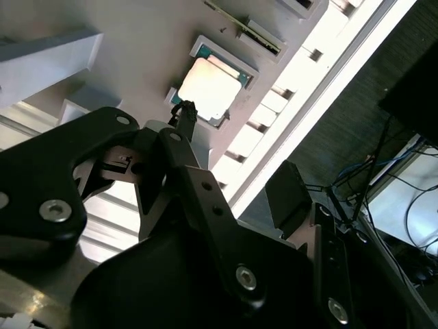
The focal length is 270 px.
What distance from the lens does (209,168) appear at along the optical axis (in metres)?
0.286

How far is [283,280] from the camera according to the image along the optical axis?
0.253 feet

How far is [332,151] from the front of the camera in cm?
124.7

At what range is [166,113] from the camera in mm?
253

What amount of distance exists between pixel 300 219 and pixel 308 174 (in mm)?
1262

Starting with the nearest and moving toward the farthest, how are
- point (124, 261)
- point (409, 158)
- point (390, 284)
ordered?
point (124, 261), point (390, 284), point (409, 158)

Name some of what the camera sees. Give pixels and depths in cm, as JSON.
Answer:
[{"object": "cpu", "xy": [208, 85], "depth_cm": 22.3}]

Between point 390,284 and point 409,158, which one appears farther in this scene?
point 409,158

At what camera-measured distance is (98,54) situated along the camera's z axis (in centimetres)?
22.6

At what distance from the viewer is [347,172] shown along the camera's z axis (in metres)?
1.259

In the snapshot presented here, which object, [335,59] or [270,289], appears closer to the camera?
[270,289]

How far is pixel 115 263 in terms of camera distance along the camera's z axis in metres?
0.063

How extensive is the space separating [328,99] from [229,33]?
0.361 ft

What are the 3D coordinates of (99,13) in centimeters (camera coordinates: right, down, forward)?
(-9.3, -11.6, 21.1)

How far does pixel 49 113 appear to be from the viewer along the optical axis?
0.833ft

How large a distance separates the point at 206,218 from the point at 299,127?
0.215m

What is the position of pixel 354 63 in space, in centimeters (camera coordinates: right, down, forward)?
(11.9, -8.6, 23.5)

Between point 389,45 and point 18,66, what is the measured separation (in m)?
1.205
